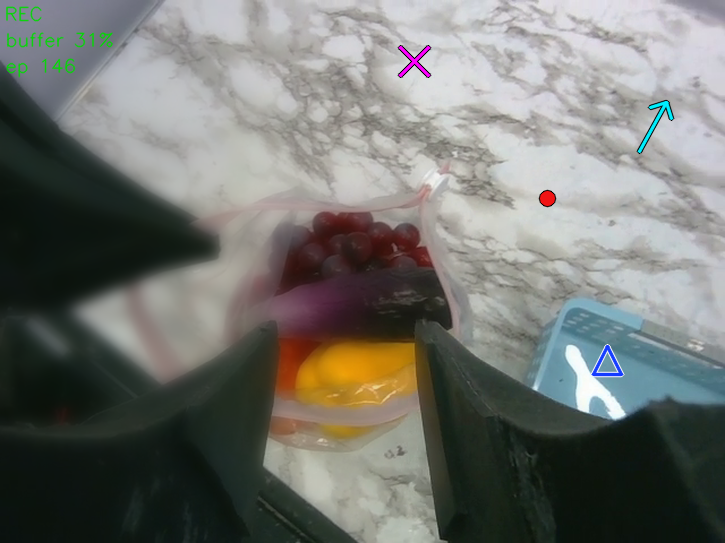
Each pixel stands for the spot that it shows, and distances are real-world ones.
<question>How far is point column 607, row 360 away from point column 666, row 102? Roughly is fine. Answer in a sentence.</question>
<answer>The straight-line distance between point column 607, row 360 and point column 666, row 102 is 306 mm.</answer>
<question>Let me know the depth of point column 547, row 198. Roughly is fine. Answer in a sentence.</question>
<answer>The range from the camera to point column 547, row 198 is 486 mm.</answer>
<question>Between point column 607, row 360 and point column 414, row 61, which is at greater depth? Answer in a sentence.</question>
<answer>Of point column 607, row 360 and point column 414, row 61, the one with the larger depth is point column 414, row 61.</answer>
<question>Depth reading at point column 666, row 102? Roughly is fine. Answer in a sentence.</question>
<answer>Looking through the camera, point column 666, row 102 is about 499 mm away.</answer>
